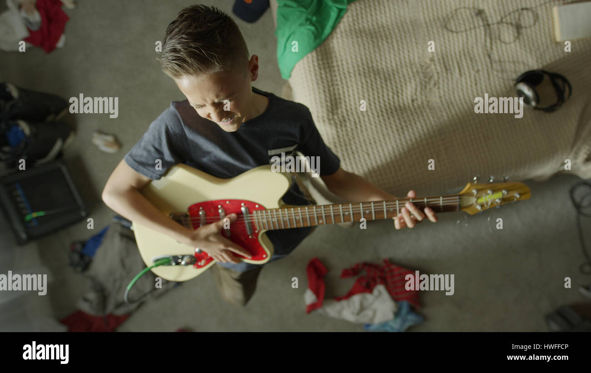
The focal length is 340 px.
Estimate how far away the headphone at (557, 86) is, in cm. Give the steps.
Edges: (515, 90), (572, 90)
Real size across the view ≈ 20.2 cm
Size in the image = 572 - 515 = 57 px
Distance = focal length · real size / size in the image = 340 · 20.2 / 57 = 120.5 cm
